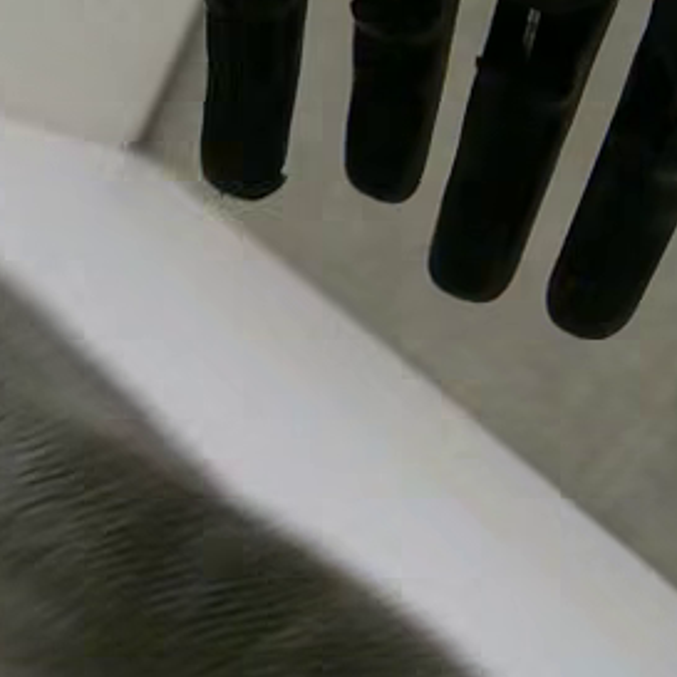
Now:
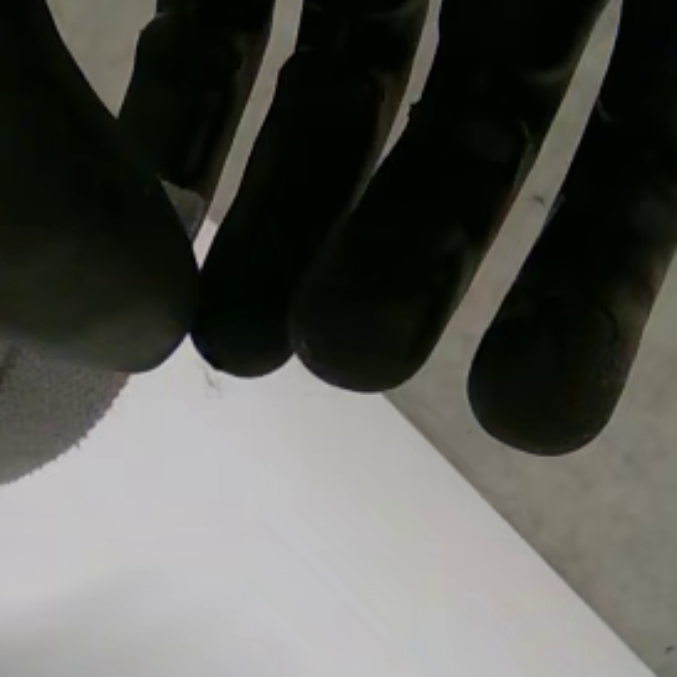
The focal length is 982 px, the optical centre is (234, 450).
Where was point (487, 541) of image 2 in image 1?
out of view
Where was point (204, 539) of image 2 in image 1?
out of view
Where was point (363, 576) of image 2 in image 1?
out of view
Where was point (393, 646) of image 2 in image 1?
out of view
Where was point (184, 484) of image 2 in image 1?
out of view
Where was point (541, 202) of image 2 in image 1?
out of view
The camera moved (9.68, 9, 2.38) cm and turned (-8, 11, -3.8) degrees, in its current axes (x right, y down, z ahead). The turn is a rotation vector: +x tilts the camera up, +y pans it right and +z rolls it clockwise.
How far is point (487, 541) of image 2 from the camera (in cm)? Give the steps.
Same point in image 1: out of view, so can't triangulate
Depth ≈ 61.4 cm
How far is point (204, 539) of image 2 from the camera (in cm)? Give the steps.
Same point in image 1: out of view, so can't triangulate
Depth ≈ 39.9 cm
